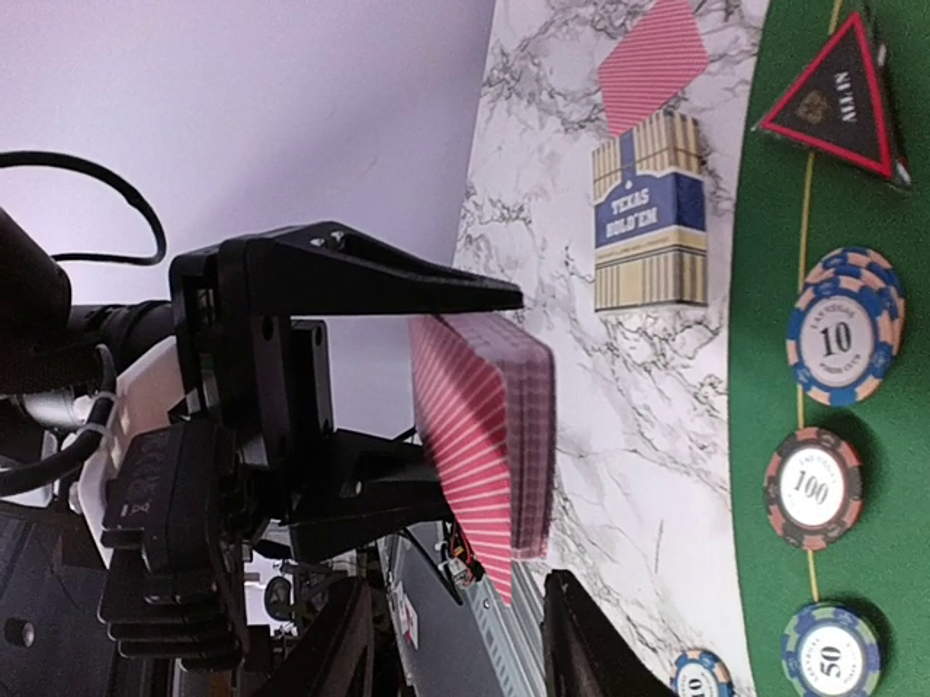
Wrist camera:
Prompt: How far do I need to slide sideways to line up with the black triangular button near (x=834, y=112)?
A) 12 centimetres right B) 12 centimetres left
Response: A) 12 centimetres right

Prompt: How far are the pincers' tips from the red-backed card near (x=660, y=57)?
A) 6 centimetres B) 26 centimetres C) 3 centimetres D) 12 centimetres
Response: B) 26 centimetres

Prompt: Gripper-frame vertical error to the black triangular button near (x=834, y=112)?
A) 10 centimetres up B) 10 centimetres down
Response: A) 10 centimetres up

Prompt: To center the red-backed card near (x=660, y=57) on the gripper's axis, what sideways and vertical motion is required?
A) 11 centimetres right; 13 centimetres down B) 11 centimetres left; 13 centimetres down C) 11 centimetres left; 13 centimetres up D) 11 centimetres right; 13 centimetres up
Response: D) 11 centimetres right; 13 centimetres up

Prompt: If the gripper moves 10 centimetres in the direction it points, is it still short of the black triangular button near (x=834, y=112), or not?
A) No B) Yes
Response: A) No

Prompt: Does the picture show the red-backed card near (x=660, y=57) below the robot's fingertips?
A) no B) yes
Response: A) no

